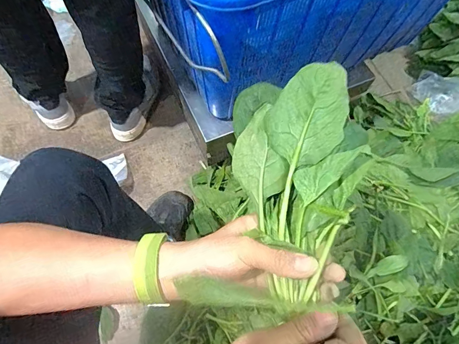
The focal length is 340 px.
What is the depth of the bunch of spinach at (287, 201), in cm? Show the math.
Edges: (309, 64), (309, 311)
Physical size ≈ 24.5 cm
Size in the image = 311 − 64 = 247 px
Distance from the camera = focal length × physical size / size in the image = 340 × 24.5 / 247 = 33.7 cm
